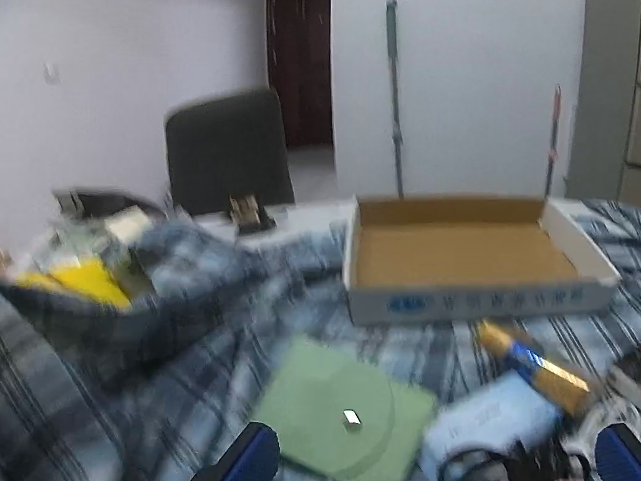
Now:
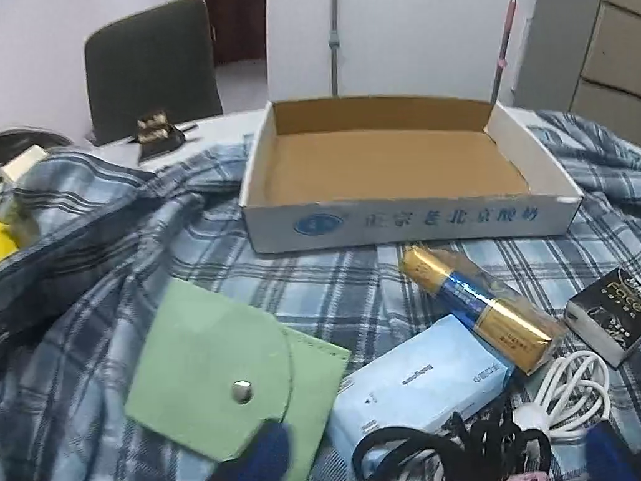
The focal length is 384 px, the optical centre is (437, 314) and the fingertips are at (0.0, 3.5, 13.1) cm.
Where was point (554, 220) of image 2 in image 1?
[598, 300]
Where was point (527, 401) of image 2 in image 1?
[573, 439]
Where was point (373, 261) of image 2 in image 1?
[450, 333]
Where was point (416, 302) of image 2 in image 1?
[485, 364]
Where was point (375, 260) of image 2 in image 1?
[451, 332]
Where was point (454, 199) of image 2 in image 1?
[514, 284]
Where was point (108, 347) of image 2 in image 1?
[229, 385]
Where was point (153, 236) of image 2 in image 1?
[269, 304]
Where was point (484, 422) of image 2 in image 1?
[538, 446]
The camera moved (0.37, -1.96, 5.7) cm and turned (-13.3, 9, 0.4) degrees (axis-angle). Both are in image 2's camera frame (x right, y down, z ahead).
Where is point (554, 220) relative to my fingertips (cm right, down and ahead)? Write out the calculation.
In image 1: (598, 300)
Lens distortion: too large to triangulate
Depth ≈ 27.8 cm
Right of the camera ≈ 8.9 cm
Down from the camera ≈ -7.2 cm
From the fingertips = (right, down, depth) − fingertips = (8.9, -7.2, 27.8) − (0.0, 3.5, 13.1) = (8.9, -10.7, 14.7) cm
Between the fingers? no
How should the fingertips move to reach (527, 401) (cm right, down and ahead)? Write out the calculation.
In image 1: (573, 439)
Lens distortion: too large to triangulate
Depth ≈ 18.4 cm
Right of the camera ≈ 4.5 cm
Down from the camera ≈ 4.3 cm
From the fingertips = (right, down, depth) − fingertips = (4.5, 4.3, 18.4) − (0.0, 3.5, 13.1) = (4.5, 0.8, 5.3) cm
Between the fingers? no
